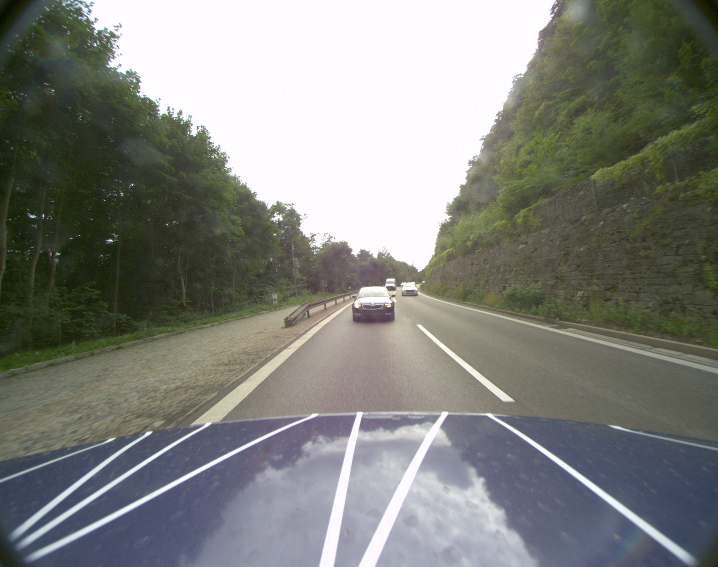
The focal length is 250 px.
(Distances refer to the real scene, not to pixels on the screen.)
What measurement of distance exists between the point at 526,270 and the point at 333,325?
9893mm

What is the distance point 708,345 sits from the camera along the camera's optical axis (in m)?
5.10

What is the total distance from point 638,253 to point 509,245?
766 centimetres

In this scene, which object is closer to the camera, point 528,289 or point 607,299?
point 607,299

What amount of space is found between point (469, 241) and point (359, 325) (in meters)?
17.0

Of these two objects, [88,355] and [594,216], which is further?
[594,216]

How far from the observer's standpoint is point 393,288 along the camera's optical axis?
54.5m

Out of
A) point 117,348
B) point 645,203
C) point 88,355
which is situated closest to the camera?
point 645,203

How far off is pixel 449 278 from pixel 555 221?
1536cm

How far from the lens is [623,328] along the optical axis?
6980 mm

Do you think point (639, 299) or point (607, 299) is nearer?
point (639, 299)

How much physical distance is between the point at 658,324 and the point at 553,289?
4.24 metres

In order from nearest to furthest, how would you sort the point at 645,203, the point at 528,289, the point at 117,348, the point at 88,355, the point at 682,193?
1. the point at 682,193
2. the point at 645,203
3. the point at 88,355
4. the point at 117,348
5. the point at 528,289

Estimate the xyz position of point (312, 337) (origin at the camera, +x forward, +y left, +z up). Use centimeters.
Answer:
(822, 158, -166)

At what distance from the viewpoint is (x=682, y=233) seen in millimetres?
6298

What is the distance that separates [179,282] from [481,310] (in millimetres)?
19048

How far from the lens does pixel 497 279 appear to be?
1520 cm

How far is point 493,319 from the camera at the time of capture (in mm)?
10623

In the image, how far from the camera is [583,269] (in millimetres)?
9074

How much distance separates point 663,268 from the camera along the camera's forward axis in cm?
655

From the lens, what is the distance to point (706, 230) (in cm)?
574

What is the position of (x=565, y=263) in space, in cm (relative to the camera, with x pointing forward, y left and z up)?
(1005, -818, 92)

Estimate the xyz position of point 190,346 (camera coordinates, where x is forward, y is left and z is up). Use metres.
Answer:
(8.95, 6.03, -2.14)
